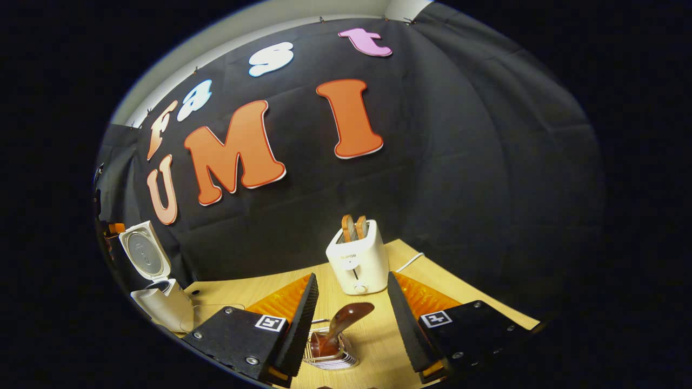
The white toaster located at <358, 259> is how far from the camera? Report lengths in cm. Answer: 38.8 centimetres or so.
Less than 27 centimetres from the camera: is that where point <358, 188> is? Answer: no
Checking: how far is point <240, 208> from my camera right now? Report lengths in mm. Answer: Maybe 513 millimetres.
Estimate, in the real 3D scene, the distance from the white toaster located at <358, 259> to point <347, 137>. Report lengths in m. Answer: Estimated: 0.394 metres.
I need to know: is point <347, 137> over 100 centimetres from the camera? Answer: no
